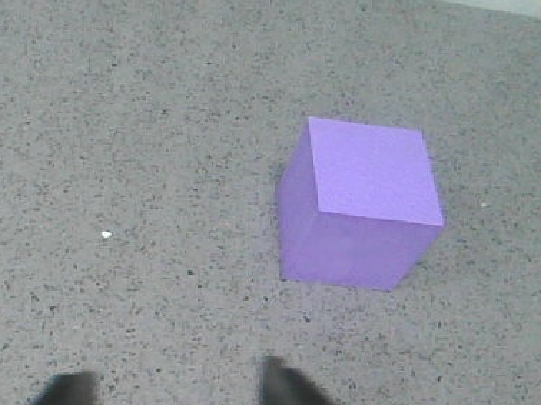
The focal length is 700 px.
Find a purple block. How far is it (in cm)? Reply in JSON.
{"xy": [357, 198], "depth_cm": 33.0}
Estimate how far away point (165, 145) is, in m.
0.412
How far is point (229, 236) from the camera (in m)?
0.381
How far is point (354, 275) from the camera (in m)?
0.364
